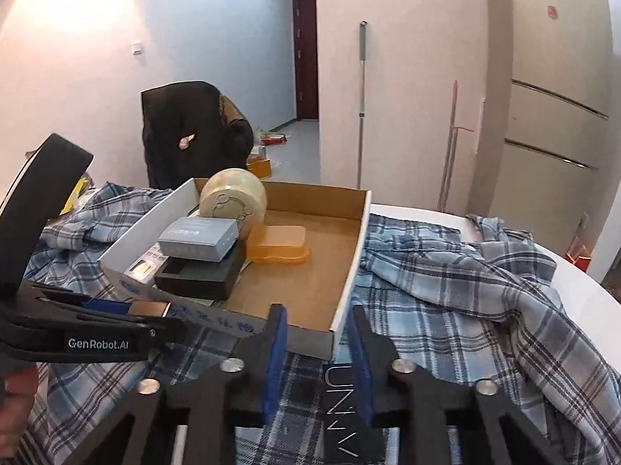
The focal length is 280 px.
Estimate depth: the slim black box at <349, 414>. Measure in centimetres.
About 13.9 cm
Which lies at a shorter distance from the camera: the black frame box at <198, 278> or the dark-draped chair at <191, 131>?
The black frame box
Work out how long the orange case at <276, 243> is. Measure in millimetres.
About 59 mm
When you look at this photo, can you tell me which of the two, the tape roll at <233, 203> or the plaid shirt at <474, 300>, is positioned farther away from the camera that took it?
The tape roll
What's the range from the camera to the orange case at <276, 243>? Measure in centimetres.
About 26.6 cm
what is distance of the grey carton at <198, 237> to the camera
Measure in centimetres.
About 23.3 cm
